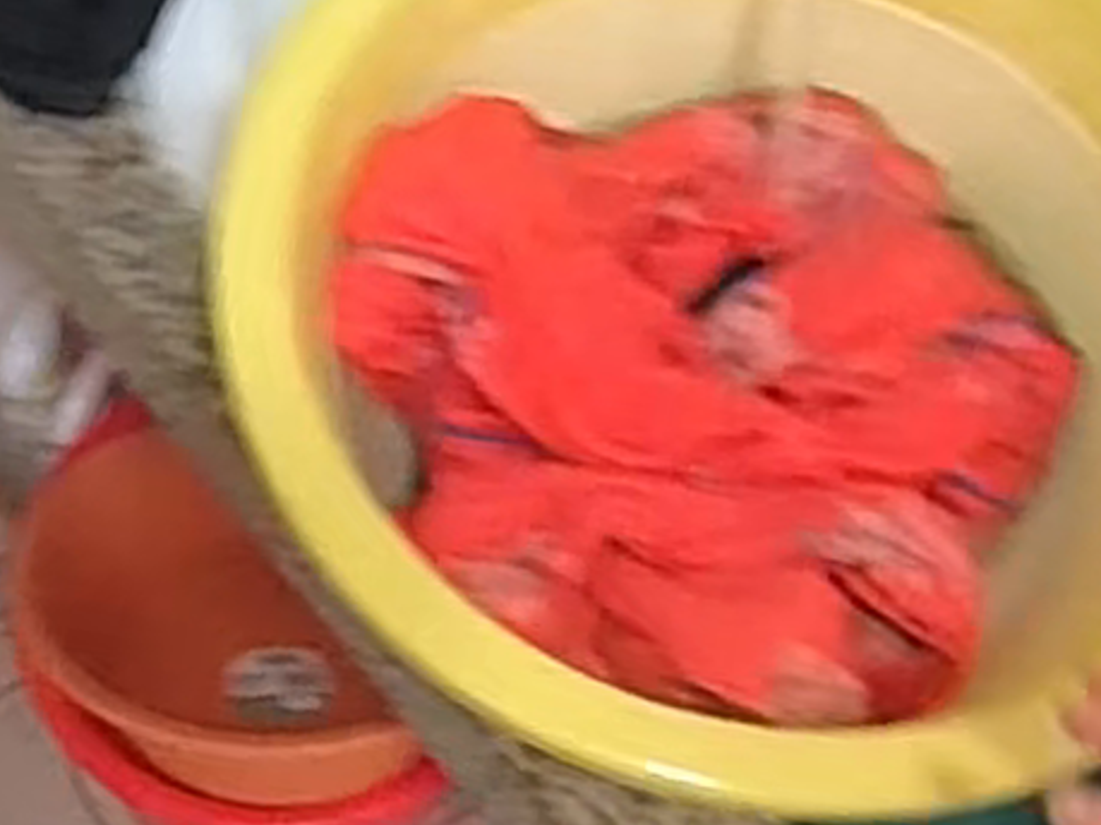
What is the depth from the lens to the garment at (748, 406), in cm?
71.8
